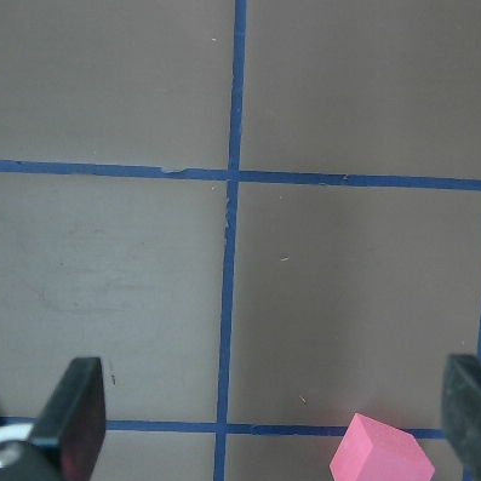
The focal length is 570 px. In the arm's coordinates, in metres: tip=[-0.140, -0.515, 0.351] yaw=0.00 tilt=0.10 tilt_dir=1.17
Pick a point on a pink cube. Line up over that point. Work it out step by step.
Pink cube: pixel (382, 469)
Where the gripper would land: (238, 230)
Offset right in the picture ≈ 0.116 m
Offset up in the picture ≈ -0.198 m
Picture right, in the arm's axes = (cos(yaw), sin(yaw)) = (cos(0.00), sin(0.00)) = (1.000, 0.000)
Picture up, in the arm's axes = (-sin(yaw), cos(yaw)) = (0.000, 1.000)
Move = offset right × picture right + offset up × picture up = 0.116 × (1.000, 0.000) + (-0.198) × (0.000, 1.000) = (0.116, -0.198) m
Goal = tip + move = (-0.140, -0.515) + (0.116, -0.198) = (-0.024, -0.713) m
Distance to move = √(0.116² + (-0.198)²) = 0.229 m
Lined up already (within 0.02 m)? 0.229 ≥ 0.02, so no
